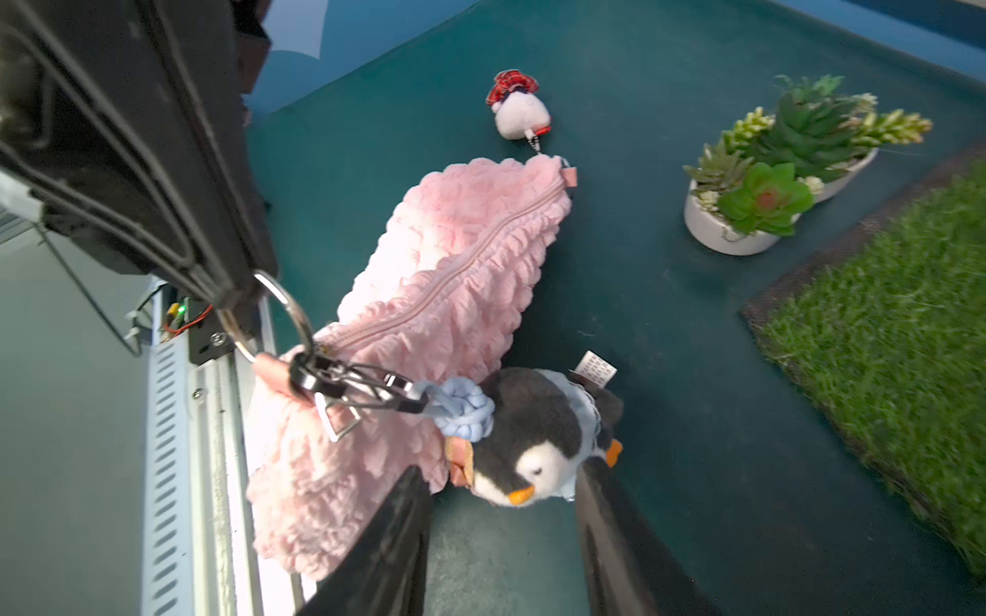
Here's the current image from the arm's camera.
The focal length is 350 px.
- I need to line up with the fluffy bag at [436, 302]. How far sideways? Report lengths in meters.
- Left: 0.040 metres.
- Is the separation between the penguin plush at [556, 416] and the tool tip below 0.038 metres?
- No.
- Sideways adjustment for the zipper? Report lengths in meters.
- Left: 0.023 metres.
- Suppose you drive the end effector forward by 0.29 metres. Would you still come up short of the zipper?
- No.
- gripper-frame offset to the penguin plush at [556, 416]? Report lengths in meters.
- Right: 0.028 metres / down: 0.046 metres / forward: 0.074 metres.
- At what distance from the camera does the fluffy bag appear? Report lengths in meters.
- About 0.211 metres.
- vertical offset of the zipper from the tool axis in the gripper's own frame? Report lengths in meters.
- Up: 0.003 metres.
